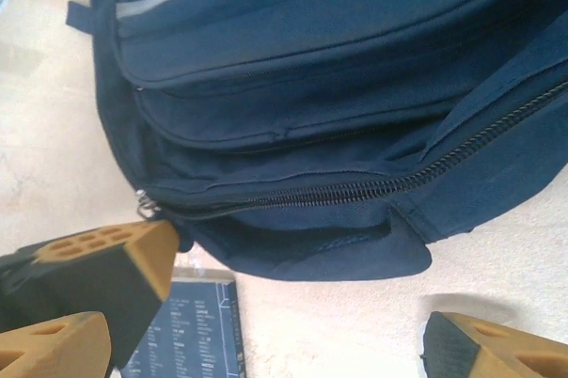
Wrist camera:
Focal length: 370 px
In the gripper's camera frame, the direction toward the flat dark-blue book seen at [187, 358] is down.
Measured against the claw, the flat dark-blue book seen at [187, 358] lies left.
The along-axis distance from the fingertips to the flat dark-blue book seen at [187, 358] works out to 13 centimetres.
